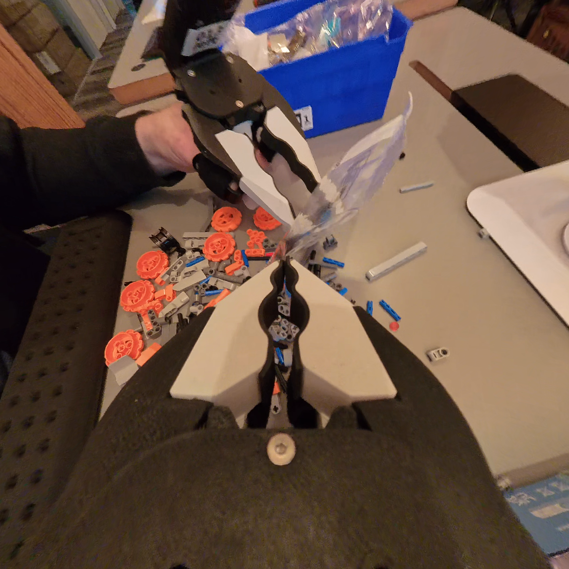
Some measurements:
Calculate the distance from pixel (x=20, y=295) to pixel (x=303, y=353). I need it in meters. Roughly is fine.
0.39 m

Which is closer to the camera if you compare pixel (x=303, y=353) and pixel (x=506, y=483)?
pixel (x=303, y=353)

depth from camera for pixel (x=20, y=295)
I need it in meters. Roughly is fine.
0.29 m

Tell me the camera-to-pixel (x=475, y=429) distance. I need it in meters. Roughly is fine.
0.18 m

